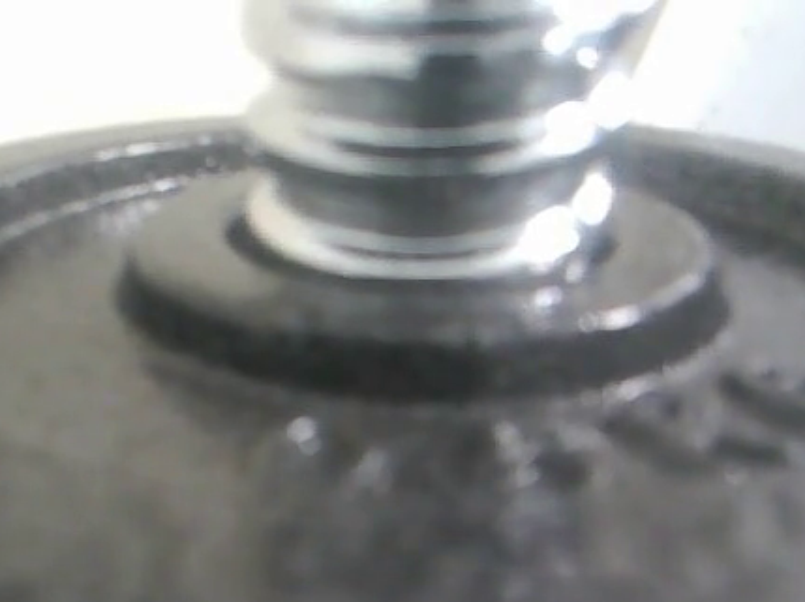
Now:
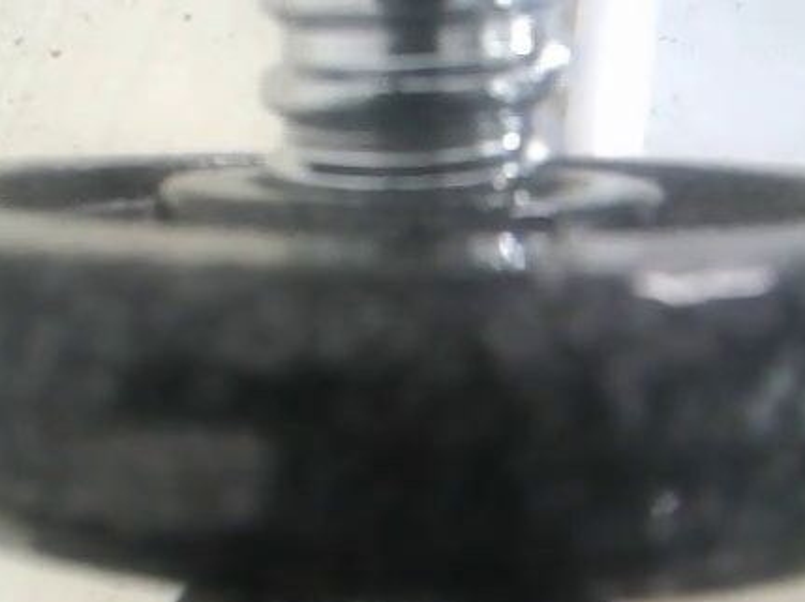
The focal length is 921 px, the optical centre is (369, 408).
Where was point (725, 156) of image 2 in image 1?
[797, 124]
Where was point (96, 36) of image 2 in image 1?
out of view
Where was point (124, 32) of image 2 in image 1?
out of view
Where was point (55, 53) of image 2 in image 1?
out of view
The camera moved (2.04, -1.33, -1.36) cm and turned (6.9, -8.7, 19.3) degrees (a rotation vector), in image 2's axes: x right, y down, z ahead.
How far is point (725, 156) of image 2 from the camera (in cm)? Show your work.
Same point in image 1: (797, 124)
Lens distortion: small
Corrected for the turn = (797, 124) rotated by (-6.9, 8.7, -19.3) degrees = (849, 71)
Parallax in x = 849 - 725 = 124 px
Pixels from centre = 849 - 369 = 480 px
Depth = (focal length * move right - pixels from centre * move ahead) / parallax = (921 * 2.04 - 480 * (-1.36)) / 124 = (1878.84 - (-652.8)) / 124 = 2531.64 / 124 = 20.4 cm
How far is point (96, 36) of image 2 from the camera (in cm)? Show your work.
Same point in image 1: out of view, so can't triangulate
Depth: about 19.2 cm
